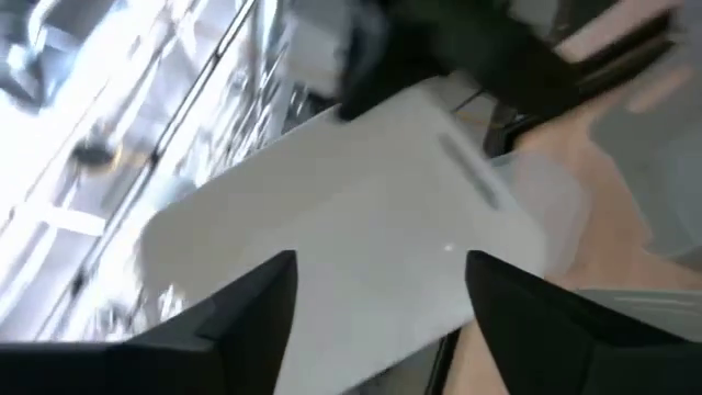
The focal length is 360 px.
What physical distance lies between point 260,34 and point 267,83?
0.499 metres

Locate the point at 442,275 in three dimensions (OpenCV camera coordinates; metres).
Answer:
(0.053, 0.044, 0.211)

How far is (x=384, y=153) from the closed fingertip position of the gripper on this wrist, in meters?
0.116

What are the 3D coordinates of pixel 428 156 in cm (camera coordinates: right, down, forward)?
(4.4, -2.7, 21.1)

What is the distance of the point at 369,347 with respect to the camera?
0.214m

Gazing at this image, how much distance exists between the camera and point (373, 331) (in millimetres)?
215

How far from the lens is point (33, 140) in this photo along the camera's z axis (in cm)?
249.8

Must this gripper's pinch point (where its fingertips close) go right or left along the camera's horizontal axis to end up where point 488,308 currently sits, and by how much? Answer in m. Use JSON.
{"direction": "right", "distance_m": 0.025}

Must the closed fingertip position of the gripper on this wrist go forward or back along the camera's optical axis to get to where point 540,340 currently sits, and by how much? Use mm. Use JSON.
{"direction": "back", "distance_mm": 38}

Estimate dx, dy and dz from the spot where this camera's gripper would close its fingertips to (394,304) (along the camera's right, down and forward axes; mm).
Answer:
(14, 43, 105)

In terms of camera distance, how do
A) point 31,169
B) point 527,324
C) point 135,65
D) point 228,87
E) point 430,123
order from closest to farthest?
point 527,324 < point 430,123 < point 31,169 < point 135,65 < point 228,87

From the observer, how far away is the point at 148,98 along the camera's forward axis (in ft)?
10.027

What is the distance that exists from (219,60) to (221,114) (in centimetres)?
51.6

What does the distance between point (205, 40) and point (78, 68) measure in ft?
3.646

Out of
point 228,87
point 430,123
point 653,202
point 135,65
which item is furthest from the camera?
point 228,87

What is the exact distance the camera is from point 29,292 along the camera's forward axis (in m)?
2.800

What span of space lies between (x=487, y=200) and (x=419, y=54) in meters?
0.090

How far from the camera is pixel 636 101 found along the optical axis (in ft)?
1.237

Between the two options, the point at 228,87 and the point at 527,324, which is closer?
the point at 527,324

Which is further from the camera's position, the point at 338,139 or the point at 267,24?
the point at 267,24

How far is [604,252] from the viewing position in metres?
0.391

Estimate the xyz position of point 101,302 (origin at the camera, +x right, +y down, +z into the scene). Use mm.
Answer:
(-2293, 916, 3194)

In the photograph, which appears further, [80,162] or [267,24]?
[267,24]

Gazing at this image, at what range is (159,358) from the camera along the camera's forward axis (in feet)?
0.134

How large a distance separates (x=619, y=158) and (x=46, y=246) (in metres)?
3.670

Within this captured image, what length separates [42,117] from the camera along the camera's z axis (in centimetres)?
249.7

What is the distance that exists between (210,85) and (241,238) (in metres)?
3.679
